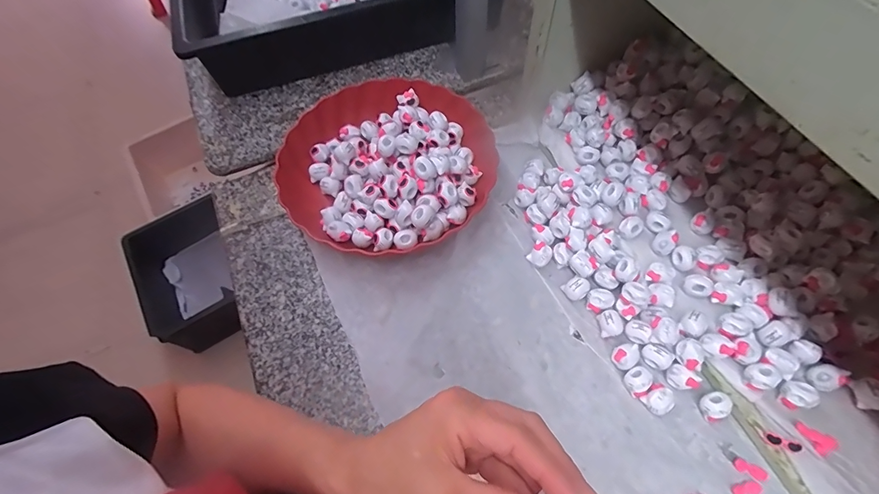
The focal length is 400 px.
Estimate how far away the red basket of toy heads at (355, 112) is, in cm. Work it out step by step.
Edges: (275, 167), (498, 167)
Actual span ≈ 26.4 cm
Apparent span = 498 - 275 = 223 px
Depth = focal length * actual span / apparent span = 400 * 26.4 / 223 = 47.4 cm
